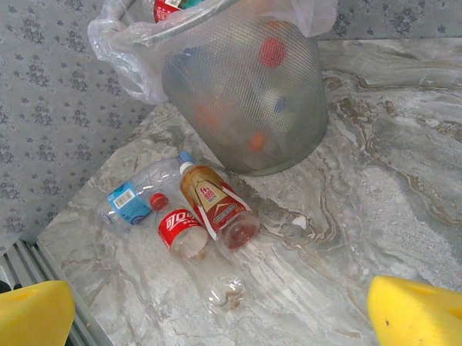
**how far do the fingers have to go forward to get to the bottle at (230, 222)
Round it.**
approximately 0.26 m

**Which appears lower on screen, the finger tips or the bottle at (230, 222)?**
the finger tips

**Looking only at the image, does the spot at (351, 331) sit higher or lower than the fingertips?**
lower

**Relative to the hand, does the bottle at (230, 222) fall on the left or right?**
right

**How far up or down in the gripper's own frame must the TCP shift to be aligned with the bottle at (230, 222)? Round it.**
0.15 m down

